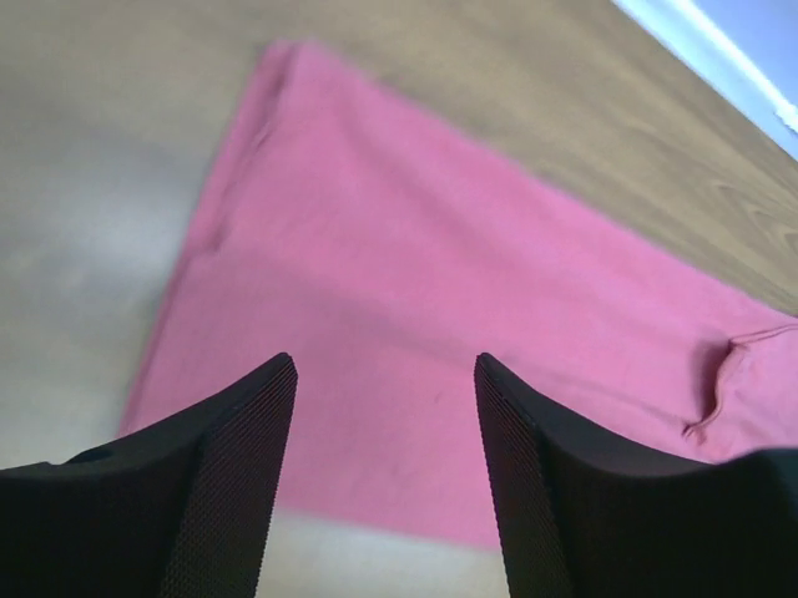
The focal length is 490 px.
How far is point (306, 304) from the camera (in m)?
0.27
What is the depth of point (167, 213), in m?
0.25
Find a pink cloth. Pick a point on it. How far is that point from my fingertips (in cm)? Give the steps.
Where the fingertips would meet: at (383, 359), depth ~ 14.9 cm
Pink cloth: at (364, 243), depth ~ 28.5 cm
Ahead = object depth - fingertip depth = 28.5 - 14.9 = 13.6 cm
Right of the fingertips ~ -1.6 cm
Down from the fingertips ~ -5.3 cm
Straight-line distance = sqrt(ahead**2 + right**2 + down**2) = sqrt(13.6**2 + (-1.6)**2 + (-5.3)**2) = 14.7 cm
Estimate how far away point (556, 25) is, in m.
0.33
